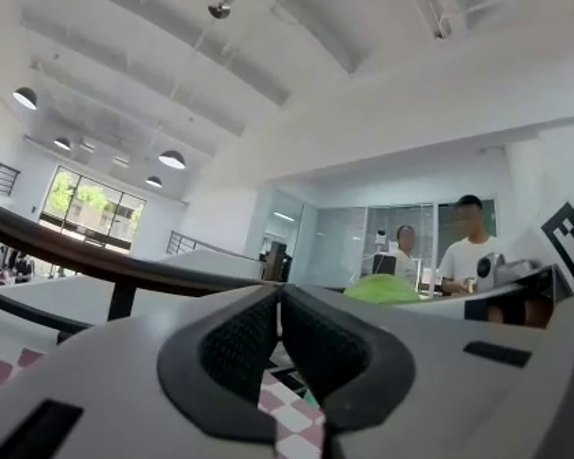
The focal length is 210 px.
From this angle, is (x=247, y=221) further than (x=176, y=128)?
No

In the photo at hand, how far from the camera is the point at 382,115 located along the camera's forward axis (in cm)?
182.5

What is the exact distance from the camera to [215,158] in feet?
17.339

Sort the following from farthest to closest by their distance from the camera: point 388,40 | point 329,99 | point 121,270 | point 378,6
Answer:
point 329,99, point 388,40, point 378,6, point 121,270

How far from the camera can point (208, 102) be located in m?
3.617

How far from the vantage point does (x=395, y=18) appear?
1413 mm

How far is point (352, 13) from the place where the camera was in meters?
1.498

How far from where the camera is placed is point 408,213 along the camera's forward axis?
11.141ft

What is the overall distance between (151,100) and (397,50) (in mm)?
4794

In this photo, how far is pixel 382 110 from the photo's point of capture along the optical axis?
1.837 metres

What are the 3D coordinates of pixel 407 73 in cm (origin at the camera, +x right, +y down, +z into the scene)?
(132.8, -159.9, 163.6)

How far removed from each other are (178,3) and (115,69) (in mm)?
2066

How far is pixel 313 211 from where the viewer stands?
15.882 feet

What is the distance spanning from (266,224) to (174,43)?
3.555 metres

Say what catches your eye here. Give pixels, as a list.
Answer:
- vegetable [397, 287]

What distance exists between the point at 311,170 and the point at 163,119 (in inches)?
168.54

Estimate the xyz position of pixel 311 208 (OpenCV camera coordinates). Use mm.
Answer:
(579, -472, 4819)

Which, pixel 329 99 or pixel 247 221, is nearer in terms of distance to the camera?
pixel 329 99
